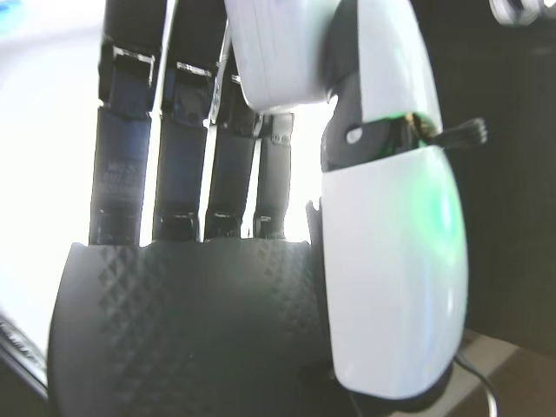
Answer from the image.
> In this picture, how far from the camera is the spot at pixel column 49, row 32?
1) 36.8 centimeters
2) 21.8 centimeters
1)
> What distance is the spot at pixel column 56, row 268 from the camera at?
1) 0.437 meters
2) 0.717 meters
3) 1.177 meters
1)
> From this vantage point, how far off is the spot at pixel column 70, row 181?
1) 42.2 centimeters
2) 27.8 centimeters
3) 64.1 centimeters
1)
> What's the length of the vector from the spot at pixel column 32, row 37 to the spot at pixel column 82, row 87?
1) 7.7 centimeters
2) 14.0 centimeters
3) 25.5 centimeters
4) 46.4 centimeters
1)
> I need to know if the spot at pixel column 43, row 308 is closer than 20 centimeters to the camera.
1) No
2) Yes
1)
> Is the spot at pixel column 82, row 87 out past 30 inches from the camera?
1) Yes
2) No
2)
